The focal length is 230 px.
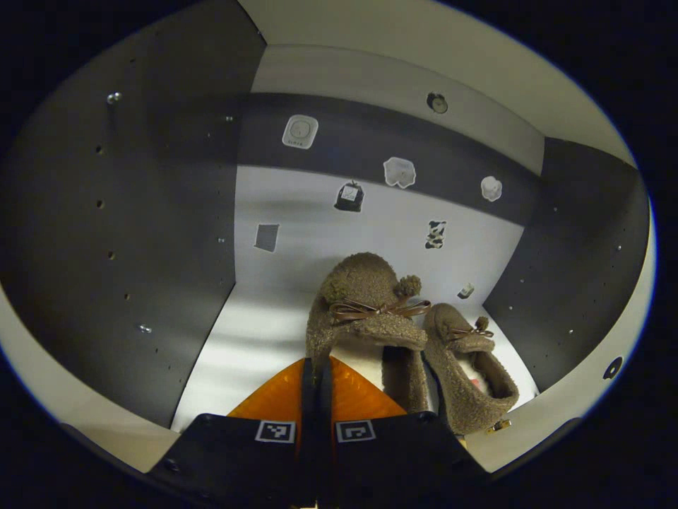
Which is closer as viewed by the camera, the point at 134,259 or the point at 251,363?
the point at 134,259

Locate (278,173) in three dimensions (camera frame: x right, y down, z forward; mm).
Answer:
(-79, -124, 278)

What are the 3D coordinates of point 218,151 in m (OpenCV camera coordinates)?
(-0.127, -0.129, 0.196)

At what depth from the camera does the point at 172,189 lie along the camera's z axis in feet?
0.436

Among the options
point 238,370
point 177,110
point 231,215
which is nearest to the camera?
point 177,110

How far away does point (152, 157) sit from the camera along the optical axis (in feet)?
0.314

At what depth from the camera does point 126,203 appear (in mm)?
84

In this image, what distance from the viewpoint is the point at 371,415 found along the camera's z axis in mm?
70

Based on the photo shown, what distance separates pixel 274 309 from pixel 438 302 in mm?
314

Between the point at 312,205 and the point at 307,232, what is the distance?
1.85 inches

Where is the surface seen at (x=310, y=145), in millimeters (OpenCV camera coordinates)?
(-34, -161, 263)

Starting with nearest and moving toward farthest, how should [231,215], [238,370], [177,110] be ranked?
[177,110], [238,370], [231,215]

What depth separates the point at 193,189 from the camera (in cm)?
16.6

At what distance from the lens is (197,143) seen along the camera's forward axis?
0.486 feet

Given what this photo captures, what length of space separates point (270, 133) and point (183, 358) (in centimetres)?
32.3

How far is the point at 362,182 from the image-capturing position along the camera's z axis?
0.294 m

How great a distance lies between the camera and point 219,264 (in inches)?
10.63

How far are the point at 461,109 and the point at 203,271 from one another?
0.443 metres

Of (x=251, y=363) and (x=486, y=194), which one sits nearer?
(x=251, y=363)

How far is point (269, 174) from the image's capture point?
27.6 centimetres

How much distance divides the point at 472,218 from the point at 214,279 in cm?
41.1

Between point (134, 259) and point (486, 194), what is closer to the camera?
point (134, 259)

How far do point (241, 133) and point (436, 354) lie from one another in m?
0.402
